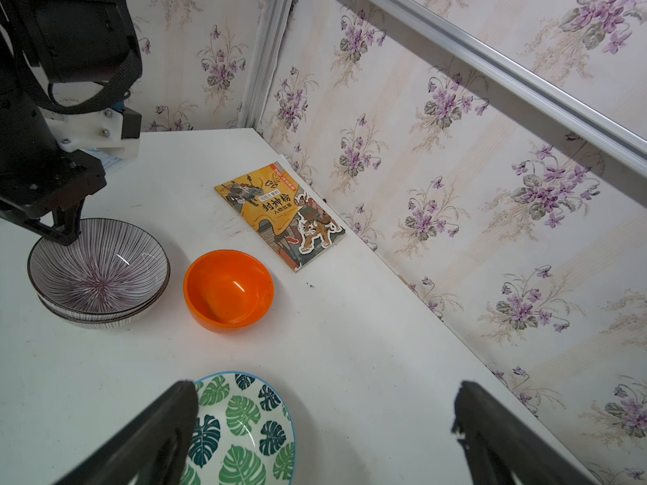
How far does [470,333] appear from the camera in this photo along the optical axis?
22.59 inches

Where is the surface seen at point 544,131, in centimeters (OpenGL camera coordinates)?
(34.8, 16.3, -43.1)

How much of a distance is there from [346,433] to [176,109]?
697 mm

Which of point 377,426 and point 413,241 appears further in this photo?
point 413,241

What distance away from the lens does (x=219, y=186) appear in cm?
53.7

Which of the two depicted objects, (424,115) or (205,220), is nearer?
(205,220)

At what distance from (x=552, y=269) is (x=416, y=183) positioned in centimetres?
27.1

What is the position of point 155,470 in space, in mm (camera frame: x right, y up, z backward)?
(-50, -63, -81)

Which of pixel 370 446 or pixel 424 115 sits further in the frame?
pixel 424 115

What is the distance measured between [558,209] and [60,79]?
2.034 ft

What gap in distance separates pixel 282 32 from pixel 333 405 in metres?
0.735

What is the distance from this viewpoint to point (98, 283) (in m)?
0.311

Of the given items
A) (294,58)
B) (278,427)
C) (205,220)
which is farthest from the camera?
(294,58)

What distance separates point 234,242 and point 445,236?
0.411 m

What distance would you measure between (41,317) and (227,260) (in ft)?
0.656

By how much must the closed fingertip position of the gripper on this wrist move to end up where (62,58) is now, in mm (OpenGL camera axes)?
(-168, 161, -77)

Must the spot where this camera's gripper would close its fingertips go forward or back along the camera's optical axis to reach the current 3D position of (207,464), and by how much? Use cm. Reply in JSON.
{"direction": "forward", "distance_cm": 15.9}

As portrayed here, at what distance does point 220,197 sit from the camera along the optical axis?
0.524m

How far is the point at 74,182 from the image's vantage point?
0.705 feet

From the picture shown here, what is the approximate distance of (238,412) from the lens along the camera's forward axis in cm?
28.6

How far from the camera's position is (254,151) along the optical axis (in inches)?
26.85

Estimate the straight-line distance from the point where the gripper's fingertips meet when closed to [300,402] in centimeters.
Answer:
29.0

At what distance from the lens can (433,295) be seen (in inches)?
23.59

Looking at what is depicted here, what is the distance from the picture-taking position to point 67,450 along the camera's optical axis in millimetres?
238

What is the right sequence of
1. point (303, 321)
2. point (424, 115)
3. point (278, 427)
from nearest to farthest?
point (278, 427) < point (303, 321) < point (424, 115)

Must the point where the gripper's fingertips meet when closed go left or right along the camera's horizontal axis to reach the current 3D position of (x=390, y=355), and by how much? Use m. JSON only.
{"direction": "right", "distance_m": 0.112}

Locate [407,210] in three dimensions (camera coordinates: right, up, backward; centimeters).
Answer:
(18.1, 6.4, -59.0)
